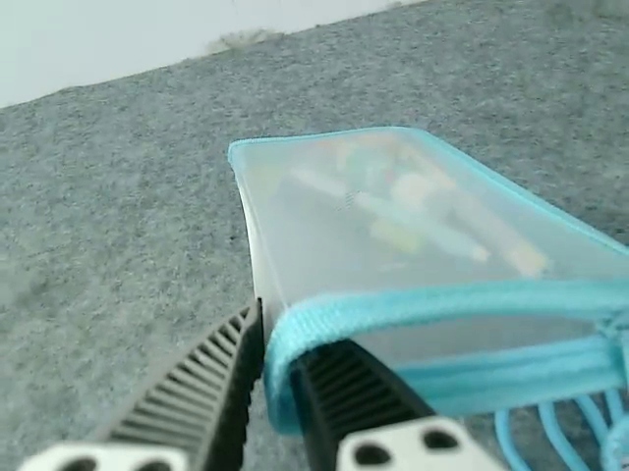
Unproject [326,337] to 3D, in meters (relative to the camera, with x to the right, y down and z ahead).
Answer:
(0.003, 0.023, 0.102)

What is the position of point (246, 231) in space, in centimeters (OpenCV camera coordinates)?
(-4.0, -0.3, 26.7)

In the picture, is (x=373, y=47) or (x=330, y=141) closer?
(x=330, y=141)

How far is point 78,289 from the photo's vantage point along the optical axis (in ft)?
0.835

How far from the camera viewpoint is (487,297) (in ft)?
0.370

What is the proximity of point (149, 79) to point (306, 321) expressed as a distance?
0.366 metres

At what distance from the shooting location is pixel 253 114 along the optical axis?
0.344 meters

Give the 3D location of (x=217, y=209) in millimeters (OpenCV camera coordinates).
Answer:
(-61, -17, 282)

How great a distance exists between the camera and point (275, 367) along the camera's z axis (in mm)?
106

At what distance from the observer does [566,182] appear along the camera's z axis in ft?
0.863

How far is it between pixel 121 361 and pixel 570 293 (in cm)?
19.9

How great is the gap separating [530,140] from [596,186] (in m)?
0.051

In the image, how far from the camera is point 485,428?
182 millimetres

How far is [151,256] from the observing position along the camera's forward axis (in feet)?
0.865

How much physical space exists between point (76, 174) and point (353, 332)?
0.964 ft

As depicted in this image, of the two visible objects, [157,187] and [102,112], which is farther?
[102,112]

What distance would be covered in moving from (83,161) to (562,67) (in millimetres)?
366

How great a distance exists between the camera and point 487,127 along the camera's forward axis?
0.303 m

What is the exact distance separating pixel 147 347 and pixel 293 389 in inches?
5.64

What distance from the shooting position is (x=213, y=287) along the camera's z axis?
24.4cm

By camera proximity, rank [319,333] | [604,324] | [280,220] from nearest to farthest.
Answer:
[319,333]
[604,324]
[280,220]

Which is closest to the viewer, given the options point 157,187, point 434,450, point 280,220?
point 434,450
